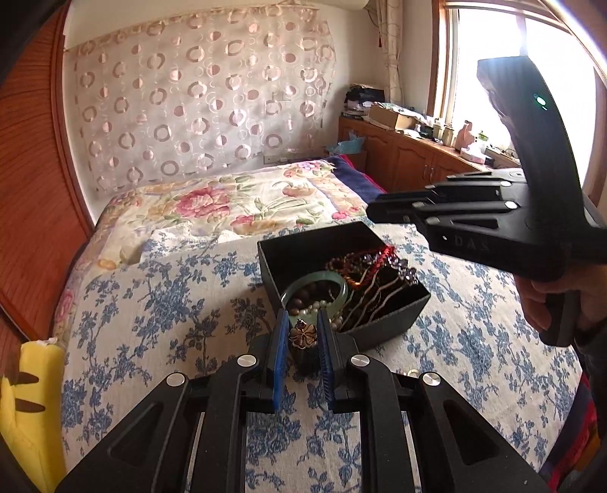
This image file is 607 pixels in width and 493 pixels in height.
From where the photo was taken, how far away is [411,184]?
1471 millimetres

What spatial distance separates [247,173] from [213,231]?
55.7 centimetres

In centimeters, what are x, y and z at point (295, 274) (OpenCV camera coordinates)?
(-0.9, 1.9, 27.1)

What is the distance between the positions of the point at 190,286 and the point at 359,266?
0.658 feet

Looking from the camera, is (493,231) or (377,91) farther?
(377,91)

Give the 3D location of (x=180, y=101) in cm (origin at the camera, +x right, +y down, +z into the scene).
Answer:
(-96.6, -123.0, 134.1)

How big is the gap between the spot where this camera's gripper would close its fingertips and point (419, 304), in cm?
11.6

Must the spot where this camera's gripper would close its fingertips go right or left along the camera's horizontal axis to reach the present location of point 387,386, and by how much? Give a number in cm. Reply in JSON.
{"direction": "right", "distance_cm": 2.7}

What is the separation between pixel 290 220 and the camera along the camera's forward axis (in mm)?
891

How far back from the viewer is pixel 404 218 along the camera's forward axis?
14.8 centimetres

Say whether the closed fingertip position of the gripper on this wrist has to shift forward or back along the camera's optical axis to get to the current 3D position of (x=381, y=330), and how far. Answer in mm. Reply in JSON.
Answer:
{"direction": "forward", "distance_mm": 54}

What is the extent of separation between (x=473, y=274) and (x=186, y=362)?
394 millimetres

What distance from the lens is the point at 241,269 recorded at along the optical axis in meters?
0.287

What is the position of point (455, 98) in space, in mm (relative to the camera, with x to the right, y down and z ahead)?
(1276, -1343, 1291)

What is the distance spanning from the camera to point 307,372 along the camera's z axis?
18.6cm

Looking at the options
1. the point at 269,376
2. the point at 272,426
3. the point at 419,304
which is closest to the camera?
the point at 269,376

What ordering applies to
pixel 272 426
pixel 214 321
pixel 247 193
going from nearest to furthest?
pixel 272 426
pixel 214 321
pixel 247 193

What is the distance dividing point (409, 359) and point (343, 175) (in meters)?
1.216

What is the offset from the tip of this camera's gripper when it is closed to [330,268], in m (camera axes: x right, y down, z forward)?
(0.033, -0.022, 0.150)

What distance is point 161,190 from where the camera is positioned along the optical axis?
1.093m

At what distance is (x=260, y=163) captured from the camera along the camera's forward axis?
6.521 feet

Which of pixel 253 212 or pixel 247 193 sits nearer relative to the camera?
pixel 253 212

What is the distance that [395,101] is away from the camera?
1623 millimetres

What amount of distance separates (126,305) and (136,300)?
0.058 ft

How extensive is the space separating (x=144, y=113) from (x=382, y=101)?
80.59 inches

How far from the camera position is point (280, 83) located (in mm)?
1557

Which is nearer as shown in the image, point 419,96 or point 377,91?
point 419,96
